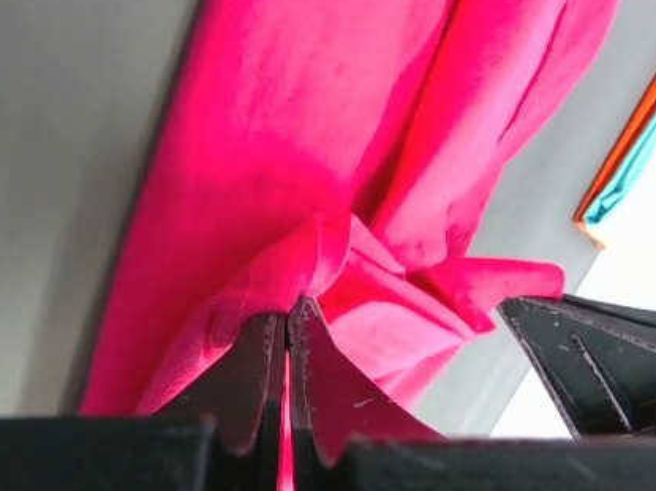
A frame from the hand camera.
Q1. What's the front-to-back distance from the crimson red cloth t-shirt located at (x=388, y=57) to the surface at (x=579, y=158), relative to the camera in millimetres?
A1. 290 mm.

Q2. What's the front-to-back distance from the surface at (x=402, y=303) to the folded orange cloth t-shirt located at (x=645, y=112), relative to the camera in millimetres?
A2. 324 mm.

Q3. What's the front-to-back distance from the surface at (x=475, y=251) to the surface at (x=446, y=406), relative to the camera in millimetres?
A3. 169 mm.

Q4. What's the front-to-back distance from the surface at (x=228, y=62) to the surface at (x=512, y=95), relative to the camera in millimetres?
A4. 87 mm.

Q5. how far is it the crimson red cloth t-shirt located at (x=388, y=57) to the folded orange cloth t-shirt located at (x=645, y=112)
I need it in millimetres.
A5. 440 mm.

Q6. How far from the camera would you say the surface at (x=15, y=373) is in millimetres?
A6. 141 mm.

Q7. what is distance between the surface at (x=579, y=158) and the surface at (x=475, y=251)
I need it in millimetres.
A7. 150 mm.

